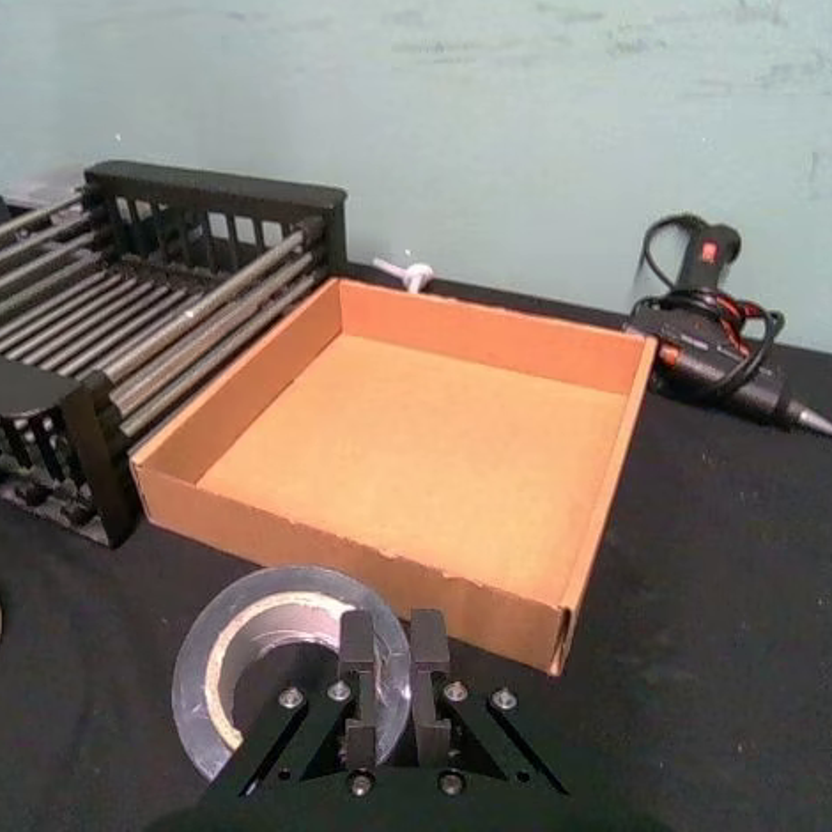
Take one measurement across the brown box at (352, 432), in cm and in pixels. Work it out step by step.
Actual size ≈ 20.0 cm
Endpoints: (205, 389), (607, 508)
Size in pixels = √((607 − 205)² + (508 − 389)²) = 419 px
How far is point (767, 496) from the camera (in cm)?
33.0
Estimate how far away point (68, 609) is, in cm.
29.7
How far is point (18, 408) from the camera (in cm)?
26.6
